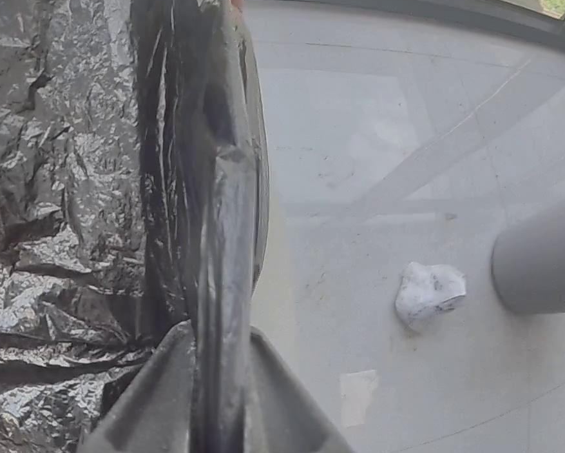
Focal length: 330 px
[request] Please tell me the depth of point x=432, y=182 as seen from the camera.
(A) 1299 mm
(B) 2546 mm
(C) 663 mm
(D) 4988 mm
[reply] (C)
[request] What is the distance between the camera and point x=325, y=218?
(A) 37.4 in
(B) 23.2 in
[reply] (B)
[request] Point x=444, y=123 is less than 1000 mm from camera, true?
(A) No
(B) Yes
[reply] (B)
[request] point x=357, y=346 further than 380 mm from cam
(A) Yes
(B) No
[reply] (A)
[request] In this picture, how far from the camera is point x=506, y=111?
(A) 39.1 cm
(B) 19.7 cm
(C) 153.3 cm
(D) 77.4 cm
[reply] (D)
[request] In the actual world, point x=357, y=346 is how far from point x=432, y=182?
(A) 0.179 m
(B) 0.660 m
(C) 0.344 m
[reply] (C)
